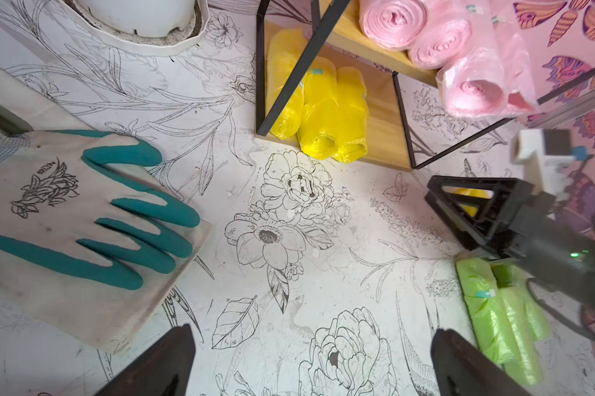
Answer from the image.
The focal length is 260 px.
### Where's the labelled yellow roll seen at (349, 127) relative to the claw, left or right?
Right

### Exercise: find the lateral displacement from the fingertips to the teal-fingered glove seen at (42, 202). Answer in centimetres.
Left 21.8 centimetres

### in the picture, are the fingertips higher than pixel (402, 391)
Yes

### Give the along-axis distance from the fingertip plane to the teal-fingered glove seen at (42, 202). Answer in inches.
Approximately 4.8 inches

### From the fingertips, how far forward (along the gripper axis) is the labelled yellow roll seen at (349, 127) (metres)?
Approximately 0.295 metres

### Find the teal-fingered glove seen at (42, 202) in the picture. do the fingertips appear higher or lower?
Lower

